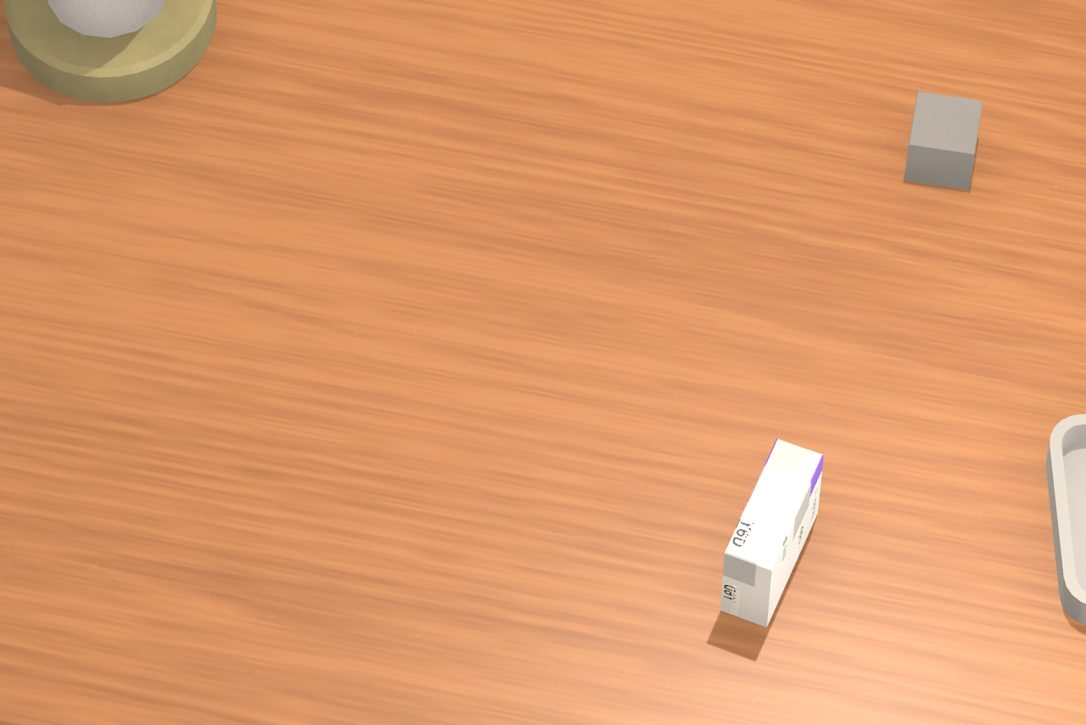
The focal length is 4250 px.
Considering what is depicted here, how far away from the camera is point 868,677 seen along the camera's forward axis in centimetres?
244.9

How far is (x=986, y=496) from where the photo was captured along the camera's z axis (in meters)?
2.511

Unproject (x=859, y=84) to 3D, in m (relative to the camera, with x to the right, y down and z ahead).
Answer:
(0.199, -0.174, 2.665)

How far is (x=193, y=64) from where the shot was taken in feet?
8.748

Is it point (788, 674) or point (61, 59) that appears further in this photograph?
point (61, 59)

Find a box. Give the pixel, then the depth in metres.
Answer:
(771, 532), 2.418 metres

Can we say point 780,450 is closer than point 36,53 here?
Yes

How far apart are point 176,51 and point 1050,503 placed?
61.1cm

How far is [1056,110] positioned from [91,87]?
1.974ft

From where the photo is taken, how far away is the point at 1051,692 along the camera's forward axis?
8.016 feet

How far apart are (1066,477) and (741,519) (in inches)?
8.54

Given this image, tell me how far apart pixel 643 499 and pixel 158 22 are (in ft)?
1.446

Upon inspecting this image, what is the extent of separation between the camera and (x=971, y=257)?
2598 mm

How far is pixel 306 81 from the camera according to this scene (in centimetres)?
266.8

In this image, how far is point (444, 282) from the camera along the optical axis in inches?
101.97

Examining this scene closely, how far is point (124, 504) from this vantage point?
2510 millimetres

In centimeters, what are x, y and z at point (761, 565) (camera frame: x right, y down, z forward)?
(12.4, 11.5, 240.8)
